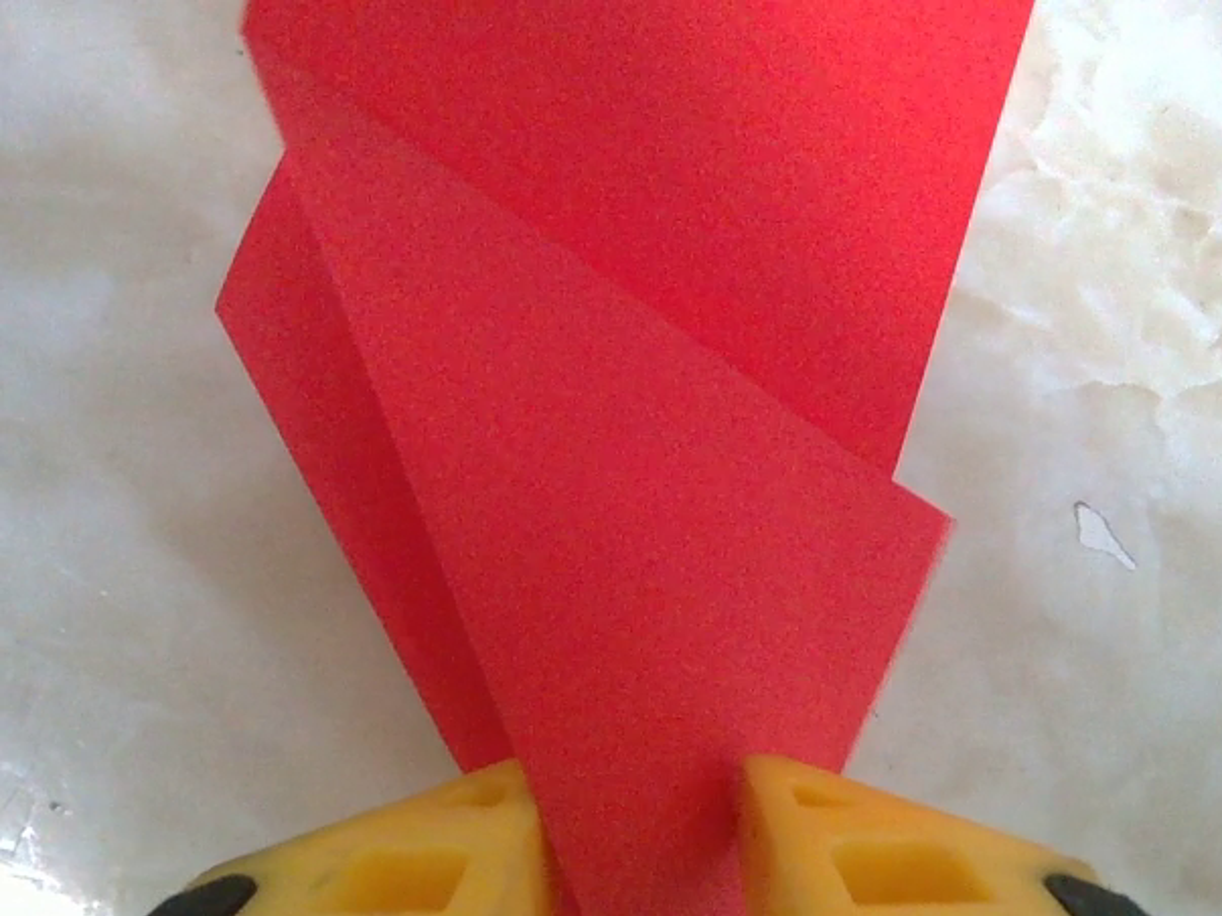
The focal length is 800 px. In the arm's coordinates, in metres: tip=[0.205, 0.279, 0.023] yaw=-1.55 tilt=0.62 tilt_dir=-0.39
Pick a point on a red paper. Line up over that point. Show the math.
Red paper: pixel (762, 167)
Spot straight below the gripper: (653, 795)
Offset right in the image ≈ 0.022 m
Offset up in the image ≈ 0.089 m
Image right, in the arm's axes = (cos(yaw), sin(yaw)) = (cos(-1.55), sin(-1.55)) = (0.021, -1.000)
Image up, in the arm's axes = (-sin(yaw), cos(yaw)) = (1.000, 0.021)
Move = offset right × image right + offset up × image up = 0.022 × (0.021, -1.000) + 0.089 × (1.000, 0.021) = (0.089, -0.020) m
Goal = tip + move = (0.205, 0.279) + (0.089, -0.020) = (0.294, 0.259) m
Distance to move = √(0.089² + (-0.020)²) = 0.091 m
Already lined up (within 0.02 m)? 0.091 ≥ 0.02, so no
